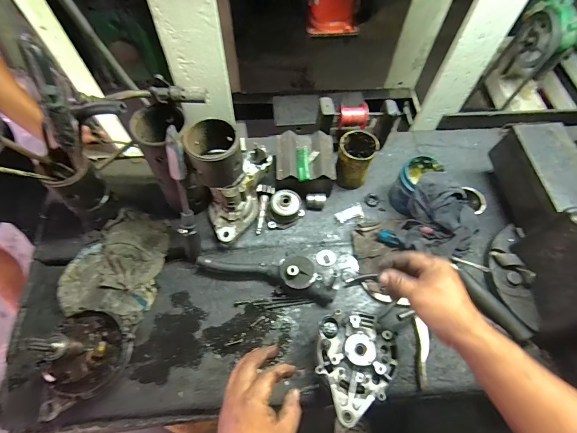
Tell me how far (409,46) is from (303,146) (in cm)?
65.5

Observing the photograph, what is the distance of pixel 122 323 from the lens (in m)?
0.562

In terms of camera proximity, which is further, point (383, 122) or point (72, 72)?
point (383, 122)

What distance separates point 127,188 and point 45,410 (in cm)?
40.6

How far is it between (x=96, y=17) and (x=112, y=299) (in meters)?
1.659

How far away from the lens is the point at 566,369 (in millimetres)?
563

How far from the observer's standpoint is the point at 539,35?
81.7 centimetres

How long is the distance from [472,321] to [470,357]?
4.5 centimetres

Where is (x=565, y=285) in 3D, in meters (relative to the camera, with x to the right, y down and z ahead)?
(0.450, 0.112, 0.538)

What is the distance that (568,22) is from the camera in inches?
31.17

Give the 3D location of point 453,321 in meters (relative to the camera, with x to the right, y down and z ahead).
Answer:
(0.201, 0.128, 0.404)

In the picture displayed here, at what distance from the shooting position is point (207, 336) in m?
0.613

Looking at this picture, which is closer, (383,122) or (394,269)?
(394,269)

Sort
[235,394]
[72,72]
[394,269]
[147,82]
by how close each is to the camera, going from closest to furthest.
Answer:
[235,394] < [394,269] < [72,72] < [147,82]

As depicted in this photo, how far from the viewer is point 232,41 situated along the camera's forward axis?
1007 millimetres

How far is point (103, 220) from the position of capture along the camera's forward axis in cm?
67.0

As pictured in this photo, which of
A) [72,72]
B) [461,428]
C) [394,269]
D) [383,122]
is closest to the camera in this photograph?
[394,269]

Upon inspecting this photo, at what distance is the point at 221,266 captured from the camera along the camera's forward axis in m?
0.634

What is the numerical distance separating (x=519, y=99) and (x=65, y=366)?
1.225m

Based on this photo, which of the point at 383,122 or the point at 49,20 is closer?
the point at 49,20

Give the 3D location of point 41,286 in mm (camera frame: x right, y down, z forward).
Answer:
(-478, 136, 641)

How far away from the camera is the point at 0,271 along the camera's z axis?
1166 millimetres

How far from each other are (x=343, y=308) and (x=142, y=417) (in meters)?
0.399
